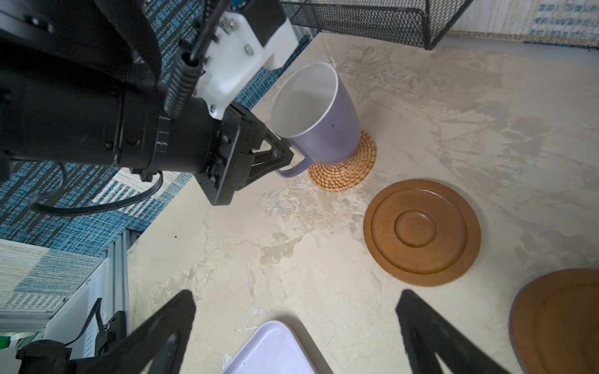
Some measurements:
**Would the tool's pointing direction hit within 3 cm of the rattan coaster @ (333, 178)? Reply YES or NO.**
NO

**What lateral offset do the fingertips have to make up to be aligned with the lavender mug @ (321, 138)? Use centimeters. Round it. Reply in plain English.**
About 3 cm to the right.

**Looking at this wrist-camera photo, should the end effector go up or down to be pointed right at the lavender mug @ (321, 138)? Reply in plain English.**
Move up in the image.

**How far from the camera would you say the lavender mug @ (321, 138) is? Use centimeters. Round it. Reply in plain English.**
Approximately 22 cm.

